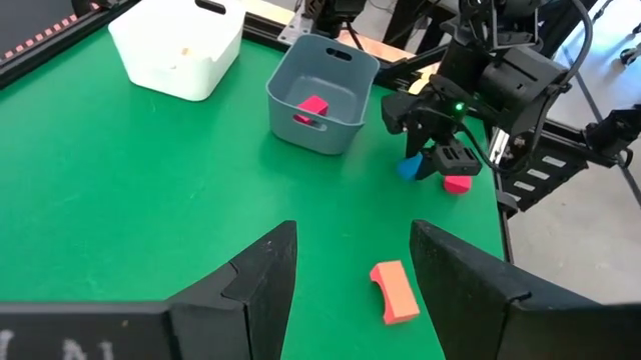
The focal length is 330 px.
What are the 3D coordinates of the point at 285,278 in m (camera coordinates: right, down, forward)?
(-0.010, 0.025, 0.086)

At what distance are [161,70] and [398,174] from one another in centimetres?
38.2

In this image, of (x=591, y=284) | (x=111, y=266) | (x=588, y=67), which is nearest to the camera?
(x=111, y=266)

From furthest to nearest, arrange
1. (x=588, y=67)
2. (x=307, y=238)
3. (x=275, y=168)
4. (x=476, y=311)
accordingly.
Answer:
1. (x=588, y=67)
2. (x=275, y=168)
3. (x=307, y=238)
4. (x=476, y=311)

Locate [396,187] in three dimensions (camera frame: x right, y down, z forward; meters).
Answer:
(0.110, 0.007, 0.491)

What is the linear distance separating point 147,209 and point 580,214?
2.274 m

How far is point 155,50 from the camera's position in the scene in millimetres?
437

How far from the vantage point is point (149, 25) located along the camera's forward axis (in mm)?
483

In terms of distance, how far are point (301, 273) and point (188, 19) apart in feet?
1.559

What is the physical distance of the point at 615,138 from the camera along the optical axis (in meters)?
0.623

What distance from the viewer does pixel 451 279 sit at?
7.9cm

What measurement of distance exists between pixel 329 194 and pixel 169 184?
0.206 m

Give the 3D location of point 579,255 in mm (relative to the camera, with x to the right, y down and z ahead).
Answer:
(1336, 378, 1673)

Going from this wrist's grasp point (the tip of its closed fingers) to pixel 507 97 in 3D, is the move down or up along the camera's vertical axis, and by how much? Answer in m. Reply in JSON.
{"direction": "up", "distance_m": 0.107}

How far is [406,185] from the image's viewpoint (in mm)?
498

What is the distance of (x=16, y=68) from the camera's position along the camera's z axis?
445mm

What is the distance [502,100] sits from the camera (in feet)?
1.105

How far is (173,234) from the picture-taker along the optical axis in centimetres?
36.6

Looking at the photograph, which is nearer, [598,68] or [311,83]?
[311,83]

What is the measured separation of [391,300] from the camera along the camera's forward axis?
0.345 m

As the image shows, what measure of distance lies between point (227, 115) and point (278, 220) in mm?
201

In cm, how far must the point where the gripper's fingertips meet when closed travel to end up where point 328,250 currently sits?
29.8

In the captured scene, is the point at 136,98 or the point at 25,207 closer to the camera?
the point at 25,207

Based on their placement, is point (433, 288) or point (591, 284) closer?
point (433, 288)

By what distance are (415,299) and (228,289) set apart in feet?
1.206

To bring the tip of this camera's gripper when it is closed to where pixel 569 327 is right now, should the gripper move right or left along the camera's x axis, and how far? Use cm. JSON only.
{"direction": "right", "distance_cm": 2.5}

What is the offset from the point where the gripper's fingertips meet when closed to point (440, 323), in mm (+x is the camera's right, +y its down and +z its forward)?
(21, 18, -24)
